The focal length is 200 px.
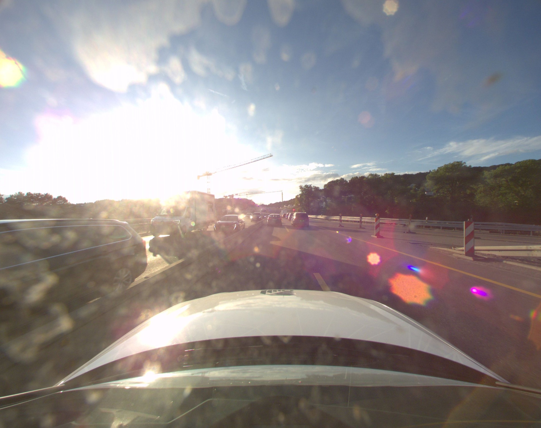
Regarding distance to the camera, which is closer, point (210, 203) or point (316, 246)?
point (316, 246)

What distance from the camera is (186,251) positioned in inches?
327

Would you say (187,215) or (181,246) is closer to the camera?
(181,246)

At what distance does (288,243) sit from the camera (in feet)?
32.4

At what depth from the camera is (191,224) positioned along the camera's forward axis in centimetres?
1473

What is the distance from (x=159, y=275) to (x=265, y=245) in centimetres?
668

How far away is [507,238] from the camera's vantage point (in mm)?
12663

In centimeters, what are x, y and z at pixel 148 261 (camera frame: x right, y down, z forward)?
(-282, 108, 453)

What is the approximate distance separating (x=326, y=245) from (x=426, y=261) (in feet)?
13.2

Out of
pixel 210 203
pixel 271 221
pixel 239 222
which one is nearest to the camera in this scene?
pixel 239 222

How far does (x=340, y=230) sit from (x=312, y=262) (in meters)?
12.3

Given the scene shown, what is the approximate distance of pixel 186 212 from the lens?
52.2 feet

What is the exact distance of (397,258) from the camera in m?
6.49

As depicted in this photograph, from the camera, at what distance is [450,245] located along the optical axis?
30.0 ft

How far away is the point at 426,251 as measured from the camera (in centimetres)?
746

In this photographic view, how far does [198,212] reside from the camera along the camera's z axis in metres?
16.0

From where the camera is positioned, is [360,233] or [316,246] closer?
[316,246]

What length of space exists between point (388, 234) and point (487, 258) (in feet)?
24.6

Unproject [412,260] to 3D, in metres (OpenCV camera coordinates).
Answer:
(4.26, 1.43, 6.23)

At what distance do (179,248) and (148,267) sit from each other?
15.7 ft

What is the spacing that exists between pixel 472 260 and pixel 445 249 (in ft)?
5.77

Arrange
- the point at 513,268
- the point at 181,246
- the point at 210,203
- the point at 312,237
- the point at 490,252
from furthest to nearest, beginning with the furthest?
the point at 210,203 > the point at 312,237 > the point at 181,246 > the point at 490,252 > the point at 513,268

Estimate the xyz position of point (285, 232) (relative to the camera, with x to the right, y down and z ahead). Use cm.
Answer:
(84, 150, 1530)
